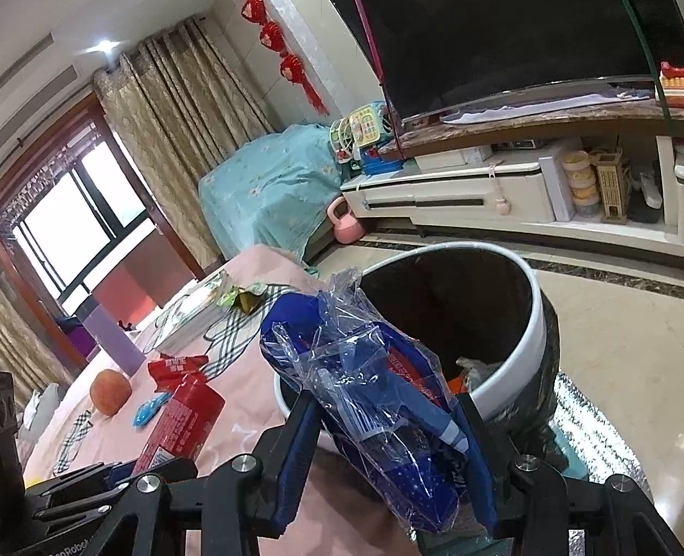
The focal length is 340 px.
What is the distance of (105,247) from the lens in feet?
11.06

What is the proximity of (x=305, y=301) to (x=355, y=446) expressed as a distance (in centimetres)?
5.3

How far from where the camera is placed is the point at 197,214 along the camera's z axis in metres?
2.44

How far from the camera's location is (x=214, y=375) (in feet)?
1.30

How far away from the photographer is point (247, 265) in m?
0.71

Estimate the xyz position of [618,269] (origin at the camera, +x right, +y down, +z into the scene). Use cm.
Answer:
(78.5, -4.8, 73.0)

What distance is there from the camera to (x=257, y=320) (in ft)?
1.46

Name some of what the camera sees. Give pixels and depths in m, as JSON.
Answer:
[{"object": "orange fruit", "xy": [110, 391], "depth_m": 0.507}, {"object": "white-rimmed trash bin", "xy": [531, 320], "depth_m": 0.162}, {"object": "crumpled blue plastic wrapper", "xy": [375, 396], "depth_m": 0.092}, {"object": "TV stand", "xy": [512, 194], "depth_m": 0.954}]

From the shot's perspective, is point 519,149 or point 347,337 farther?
point 519,149

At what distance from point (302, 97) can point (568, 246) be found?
1.94m

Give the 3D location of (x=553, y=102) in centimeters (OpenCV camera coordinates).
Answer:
(59.9, -54.7, 75.9)

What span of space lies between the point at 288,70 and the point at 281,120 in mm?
810

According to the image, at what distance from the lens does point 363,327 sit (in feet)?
0.36

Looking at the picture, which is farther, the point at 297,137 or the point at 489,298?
the point at 297,137

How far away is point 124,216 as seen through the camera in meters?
3.44

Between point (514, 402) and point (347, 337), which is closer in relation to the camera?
point (347, 337)

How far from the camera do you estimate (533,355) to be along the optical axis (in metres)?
0.15

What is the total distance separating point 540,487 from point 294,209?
71.54 inches
